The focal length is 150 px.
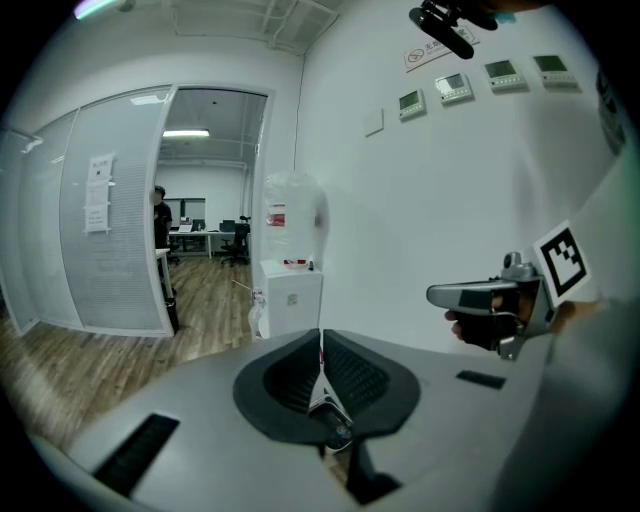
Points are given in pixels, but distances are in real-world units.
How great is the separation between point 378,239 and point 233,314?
1817 millimetres

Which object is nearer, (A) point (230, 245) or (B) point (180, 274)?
(B) point (180, 274)

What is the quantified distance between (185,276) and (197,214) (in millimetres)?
2177

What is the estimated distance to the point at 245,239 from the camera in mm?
3565

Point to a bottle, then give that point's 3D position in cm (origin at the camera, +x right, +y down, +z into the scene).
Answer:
(294, 211), at (-10.9, -20.0, 65.5)

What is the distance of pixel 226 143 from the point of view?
279.1cm

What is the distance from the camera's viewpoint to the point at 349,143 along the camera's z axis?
542mm

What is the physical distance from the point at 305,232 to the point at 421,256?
0.503 meters

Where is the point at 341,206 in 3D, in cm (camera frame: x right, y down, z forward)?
(9.6, -21.3, 62.4)

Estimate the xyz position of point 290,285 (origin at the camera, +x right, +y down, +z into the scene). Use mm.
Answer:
(-133, 137, 693)

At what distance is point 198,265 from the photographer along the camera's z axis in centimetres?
306.6

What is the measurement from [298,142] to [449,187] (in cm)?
115.6

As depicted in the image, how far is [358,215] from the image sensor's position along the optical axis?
540 millimetres

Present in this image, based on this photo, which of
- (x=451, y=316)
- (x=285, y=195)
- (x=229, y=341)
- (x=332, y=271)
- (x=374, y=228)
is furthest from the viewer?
(x=229, y=341)

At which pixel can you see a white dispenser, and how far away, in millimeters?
[292, 298], 714 millimeters

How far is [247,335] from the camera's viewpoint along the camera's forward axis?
1.304m

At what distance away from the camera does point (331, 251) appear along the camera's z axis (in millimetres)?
708

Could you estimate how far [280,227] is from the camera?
0.669 metres

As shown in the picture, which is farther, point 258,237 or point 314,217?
point 258,237

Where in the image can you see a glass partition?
(110, 219)
